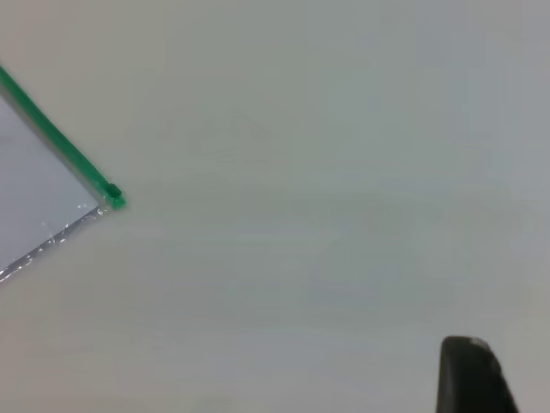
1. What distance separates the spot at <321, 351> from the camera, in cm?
48.9 cm
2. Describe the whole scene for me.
A mostly empty, pale surface fills the view. A clear plastic pouch with a green slider closure comes in from one side, and a dark gripper finger shows at the bottom edge.
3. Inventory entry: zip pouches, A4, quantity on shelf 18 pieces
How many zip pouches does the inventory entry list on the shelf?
The entry lists 18 pieces.
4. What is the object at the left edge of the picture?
It is part of a clear plastic zip pouch.
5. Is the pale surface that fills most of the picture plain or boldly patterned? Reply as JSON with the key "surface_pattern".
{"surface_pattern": "plain"}
